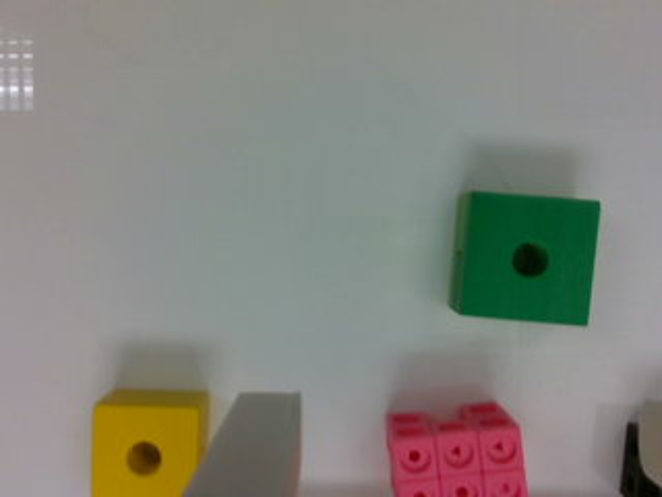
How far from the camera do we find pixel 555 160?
0.270m

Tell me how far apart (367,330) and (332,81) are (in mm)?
107

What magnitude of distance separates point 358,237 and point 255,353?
67mm

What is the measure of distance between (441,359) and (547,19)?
0.492 ft

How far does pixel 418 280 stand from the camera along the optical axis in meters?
0.272

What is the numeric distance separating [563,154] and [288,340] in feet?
0.464

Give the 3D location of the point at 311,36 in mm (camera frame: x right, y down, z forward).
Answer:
(-9, -89, 269)

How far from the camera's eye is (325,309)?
0.897 feet

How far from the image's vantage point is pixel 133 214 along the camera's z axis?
0.273m

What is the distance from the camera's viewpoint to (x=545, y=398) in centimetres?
27.5

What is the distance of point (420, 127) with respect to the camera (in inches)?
10.63

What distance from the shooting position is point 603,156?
271 mm

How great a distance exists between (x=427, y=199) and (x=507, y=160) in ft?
0.124

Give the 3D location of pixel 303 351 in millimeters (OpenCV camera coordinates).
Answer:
(-13, 45, 274)

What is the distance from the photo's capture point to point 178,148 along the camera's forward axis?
271mm

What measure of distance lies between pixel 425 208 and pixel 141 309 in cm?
12.9

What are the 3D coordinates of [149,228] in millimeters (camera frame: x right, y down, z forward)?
(-78, -8, 273)

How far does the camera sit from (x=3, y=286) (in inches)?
10.80
